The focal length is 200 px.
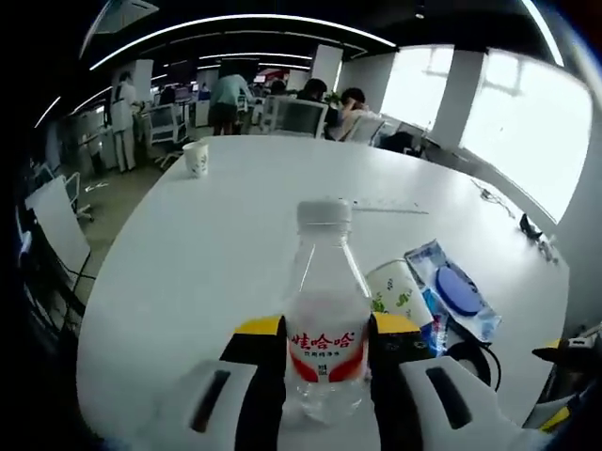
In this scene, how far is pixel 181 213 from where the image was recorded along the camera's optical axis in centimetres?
31.2

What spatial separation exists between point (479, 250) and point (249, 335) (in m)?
0.550

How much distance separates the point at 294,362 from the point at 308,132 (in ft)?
5.698

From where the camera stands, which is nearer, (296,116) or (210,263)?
(210,263)

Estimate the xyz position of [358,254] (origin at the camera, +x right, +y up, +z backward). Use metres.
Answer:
(0.062, -0.036, -0.316)

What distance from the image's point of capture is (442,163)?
210.4cm

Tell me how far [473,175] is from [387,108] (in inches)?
98.44

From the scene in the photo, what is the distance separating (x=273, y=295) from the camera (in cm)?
23.1

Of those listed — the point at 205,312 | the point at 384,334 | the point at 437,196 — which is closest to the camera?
the point at 384,334

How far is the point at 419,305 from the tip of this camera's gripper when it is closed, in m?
0.115

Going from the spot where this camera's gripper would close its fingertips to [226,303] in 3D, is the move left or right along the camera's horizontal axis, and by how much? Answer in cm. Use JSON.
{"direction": "left", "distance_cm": 11.0}

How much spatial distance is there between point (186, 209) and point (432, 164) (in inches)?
49.09

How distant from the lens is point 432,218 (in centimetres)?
46.7

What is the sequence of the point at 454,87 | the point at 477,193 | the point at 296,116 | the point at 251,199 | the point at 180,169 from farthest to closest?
the point at 454,87, the point at 296,116, the point at 477,193, the point at 180,169, the point at 251,199

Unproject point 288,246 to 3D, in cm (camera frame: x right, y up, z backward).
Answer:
(-4.9, -2.3, -30.1)

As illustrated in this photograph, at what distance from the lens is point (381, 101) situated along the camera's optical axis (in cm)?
352.1

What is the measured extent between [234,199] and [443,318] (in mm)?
422

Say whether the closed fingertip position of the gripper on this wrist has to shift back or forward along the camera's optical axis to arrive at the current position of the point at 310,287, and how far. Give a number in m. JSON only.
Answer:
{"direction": "back", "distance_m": 0.033}

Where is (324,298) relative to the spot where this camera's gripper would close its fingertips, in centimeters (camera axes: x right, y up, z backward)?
(0.5, 1.9, 3.5)

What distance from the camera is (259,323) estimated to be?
0.300ft

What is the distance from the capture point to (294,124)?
1501mm

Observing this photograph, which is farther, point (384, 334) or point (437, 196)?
point (437, 196)

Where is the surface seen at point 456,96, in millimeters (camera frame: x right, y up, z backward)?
(1982, 1975, -1875)

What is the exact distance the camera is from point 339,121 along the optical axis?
62.24 inches

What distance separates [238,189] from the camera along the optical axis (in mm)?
408

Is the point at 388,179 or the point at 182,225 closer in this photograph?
the point at 182,225

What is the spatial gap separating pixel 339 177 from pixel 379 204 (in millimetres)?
151
